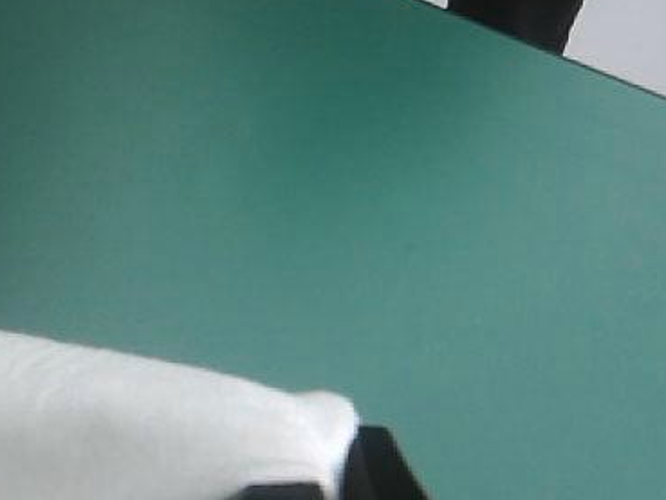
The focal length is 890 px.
Question: Is pixel x=240, y=51 less than 600 mm from the camera?
Answer: Yep

Question: Is pixel x=598, y=331 less than 700 mm from the camera?
Answer: Yep

Question: Is pixel x=325, y=490 less than 200 mm from the camera?
Answer: Yep

Question: Is pixel x=4, y=136 less than 160 mm from the camera?
Answer: Nope

Question: Is pixel x=610, y=387 less than 300 mm from the camera?
Answer: Nope

